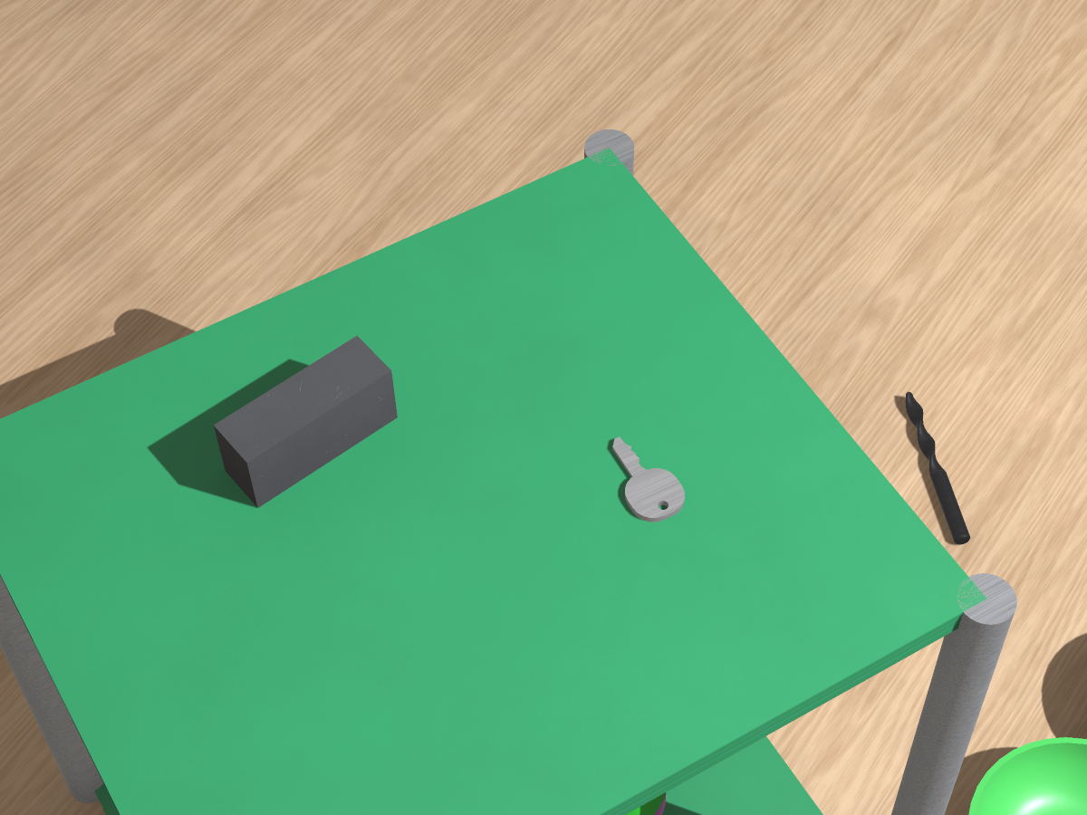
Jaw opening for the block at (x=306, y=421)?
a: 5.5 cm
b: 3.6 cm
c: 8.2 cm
b
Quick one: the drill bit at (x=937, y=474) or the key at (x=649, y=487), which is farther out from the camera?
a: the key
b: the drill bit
b
